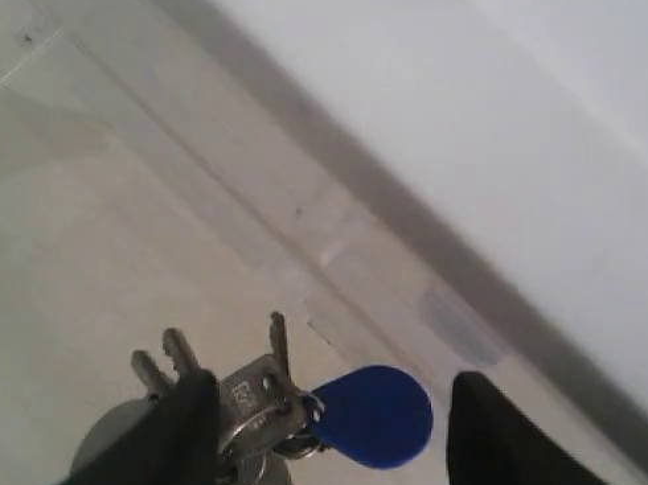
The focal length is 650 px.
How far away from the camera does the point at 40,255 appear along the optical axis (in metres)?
0.278

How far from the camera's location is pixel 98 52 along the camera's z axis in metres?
0.293

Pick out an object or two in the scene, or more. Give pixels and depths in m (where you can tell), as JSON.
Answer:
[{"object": "keys", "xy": [271, 415], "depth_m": 0.175}, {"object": "fob", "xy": [374, 418]}]

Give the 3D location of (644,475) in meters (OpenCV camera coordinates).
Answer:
(0.145, 0.105, 0.292)

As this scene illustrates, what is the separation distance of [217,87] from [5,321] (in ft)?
0.433

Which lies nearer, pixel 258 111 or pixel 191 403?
pixel 191 403

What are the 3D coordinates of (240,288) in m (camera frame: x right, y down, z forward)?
(-0.036, 0.020, 0.281)

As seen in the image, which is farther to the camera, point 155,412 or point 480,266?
point 480,266

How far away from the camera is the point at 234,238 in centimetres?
28.4

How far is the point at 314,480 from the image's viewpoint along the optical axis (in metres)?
0.272

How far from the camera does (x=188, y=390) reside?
10.5cm

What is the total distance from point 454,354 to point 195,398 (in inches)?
7.80

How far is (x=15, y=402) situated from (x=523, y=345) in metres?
0.215

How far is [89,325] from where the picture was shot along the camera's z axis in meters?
0.275

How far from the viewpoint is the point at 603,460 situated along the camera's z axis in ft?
0.929

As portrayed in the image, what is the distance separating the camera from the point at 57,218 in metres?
0.281

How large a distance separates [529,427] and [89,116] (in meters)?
0.248
